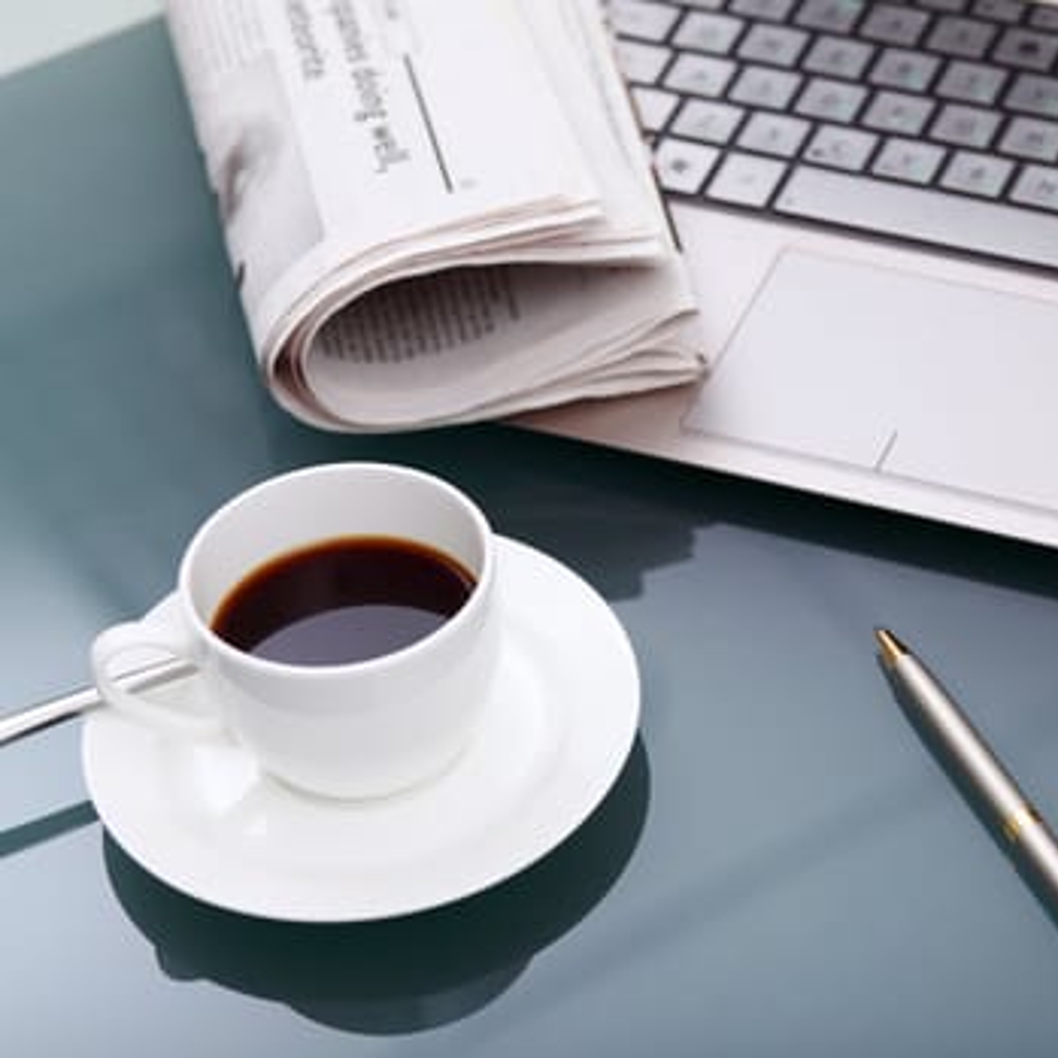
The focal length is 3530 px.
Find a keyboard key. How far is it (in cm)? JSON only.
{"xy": [953, 222], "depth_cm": 92.2}
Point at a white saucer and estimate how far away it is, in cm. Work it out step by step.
Location: (416, 829)
Endpoints: (137, 859), (635, 701)
Apparent size = √((635 − 137)² + (859 − 701)²) = 522 px
Physical size ≈ 11.6 cm
Distance from the camera = focal length × physical size ÷ apparent size = 3530 × 11.6 ÷ 522 = 78.4 cm
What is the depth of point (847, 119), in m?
0.95
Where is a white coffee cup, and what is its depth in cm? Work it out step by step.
Location: (325, 698)
Endpoints: (95, 683), (495, 604)
Apparent size = √((495 − 95)² + (683 − 604)²) = 408 px
Physical size ≈ 8.9 cm
Distance from the camera = focal length × physical size ÷ apparent size = 3530 × 8.9 ÷ 408 = 77.0 cm
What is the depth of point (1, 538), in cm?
88.5
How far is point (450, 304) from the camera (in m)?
0.88
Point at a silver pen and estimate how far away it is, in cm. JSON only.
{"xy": [1026, 829], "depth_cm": 79.3}
